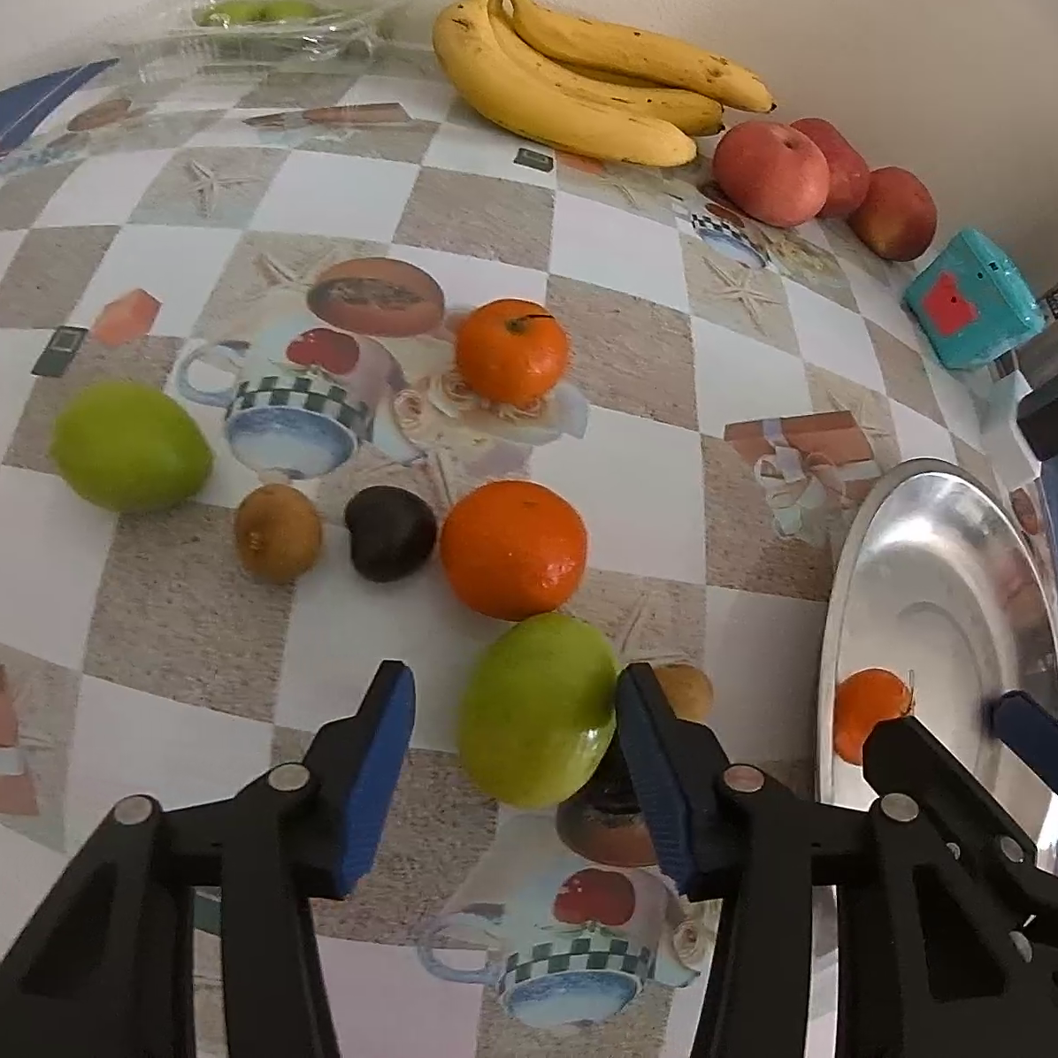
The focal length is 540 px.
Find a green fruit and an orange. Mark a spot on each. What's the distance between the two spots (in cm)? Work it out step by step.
Green fruit: pixel (129, 448), depth ≈ 12.2 cm
Orange: pixel (512, 548), depth ≈ 13.6 cm
Gap in the image plane ≈ 10.9 cm
Depth gap = 13.6 - 12.2 = 1.4 cm
Straight-line distance = √(gap in the image plane² + depth gap²) = √(10.9² + 1.4²) = 11.0 cm
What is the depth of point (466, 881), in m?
0.13
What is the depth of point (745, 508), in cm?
19.5
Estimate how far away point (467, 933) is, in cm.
12.5
